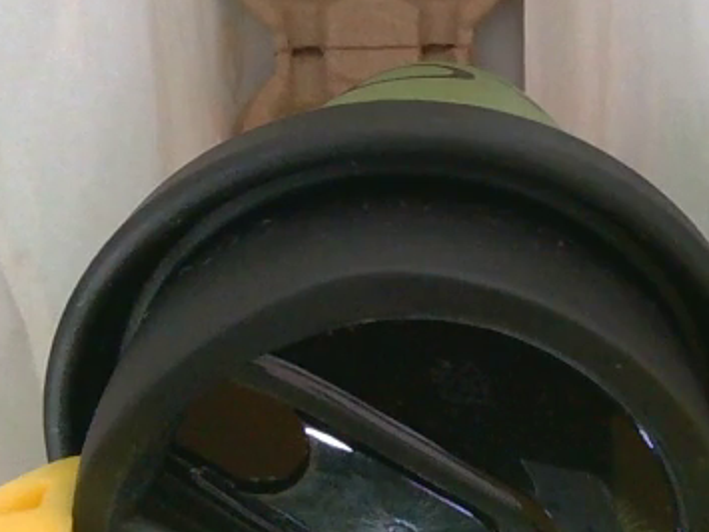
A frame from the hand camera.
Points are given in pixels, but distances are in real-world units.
[request] how far between point (652,345) and point (704,287)
[reply] 12 mm
[request] Point (704,287) is less than 51 mm from camera, true?
[reply] no
[request] Tell me the distance from the camera to point (358,491).
[reply] 89 mm
